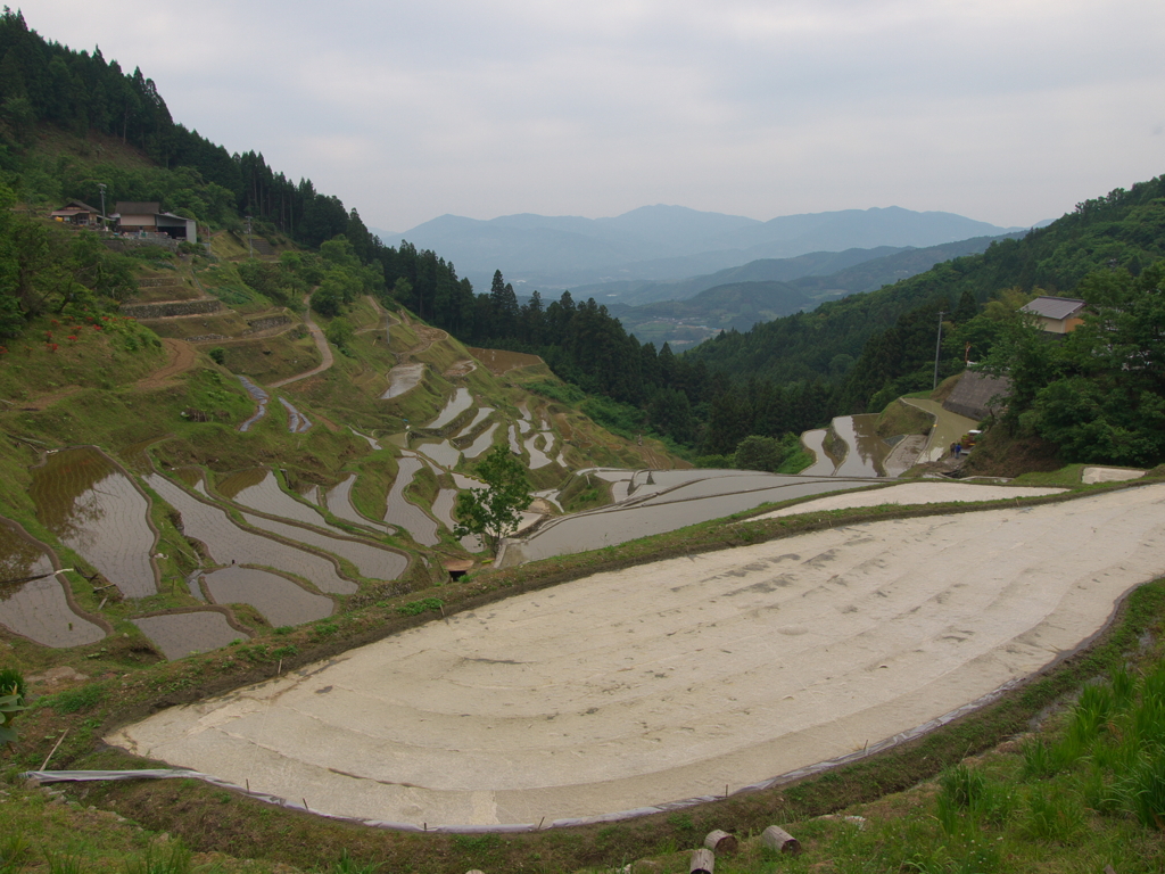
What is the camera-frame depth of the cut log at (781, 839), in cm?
596.1
